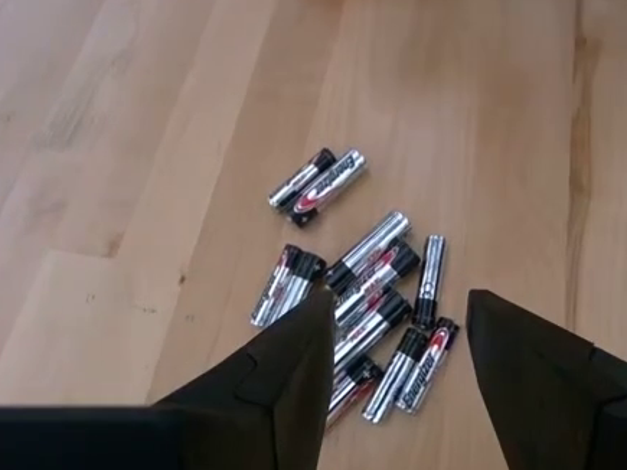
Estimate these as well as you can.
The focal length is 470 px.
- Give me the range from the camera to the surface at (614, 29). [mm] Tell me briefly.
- Roughly 236 millimetres.
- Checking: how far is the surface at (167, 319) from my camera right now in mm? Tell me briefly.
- 247 millimetres, roughly.
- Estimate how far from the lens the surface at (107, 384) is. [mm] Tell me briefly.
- 243 millimetres or so.
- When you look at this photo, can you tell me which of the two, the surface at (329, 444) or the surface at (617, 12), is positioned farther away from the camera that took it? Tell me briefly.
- Looks like the surface at (617, 12).
